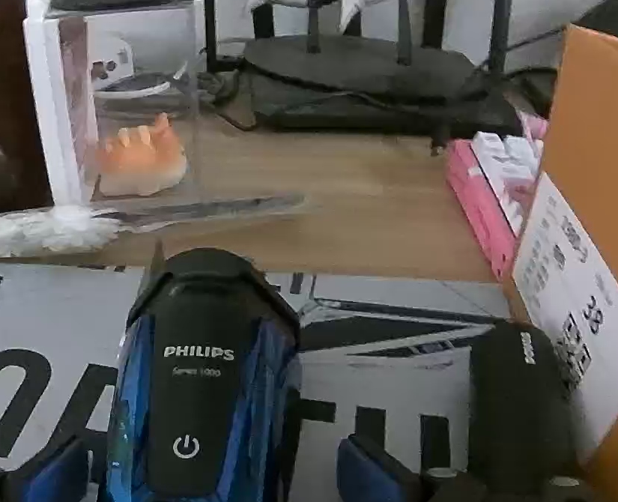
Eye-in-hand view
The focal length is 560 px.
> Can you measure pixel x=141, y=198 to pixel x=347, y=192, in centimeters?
10.7
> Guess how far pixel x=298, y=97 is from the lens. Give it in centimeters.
36.6
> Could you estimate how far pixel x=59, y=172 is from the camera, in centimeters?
24.2
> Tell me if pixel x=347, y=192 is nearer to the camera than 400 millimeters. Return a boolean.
true
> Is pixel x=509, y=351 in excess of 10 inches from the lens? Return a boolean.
false
